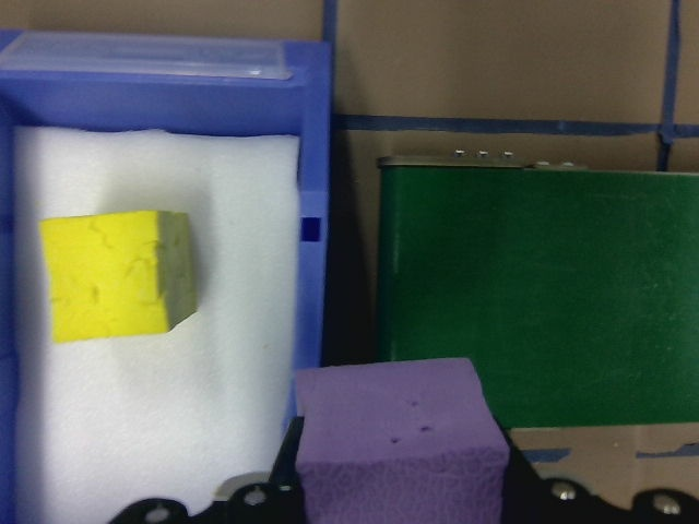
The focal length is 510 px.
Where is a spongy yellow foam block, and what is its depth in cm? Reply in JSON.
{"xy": [120, 266], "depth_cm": 24.8}
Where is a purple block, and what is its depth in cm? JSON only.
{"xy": [404, 447], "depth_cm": 13.3}
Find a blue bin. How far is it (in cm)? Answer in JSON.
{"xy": [59, 92], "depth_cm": 27.6}
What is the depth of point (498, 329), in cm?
28.6
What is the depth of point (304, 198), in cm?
21.0
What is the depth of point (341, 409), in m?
0.149
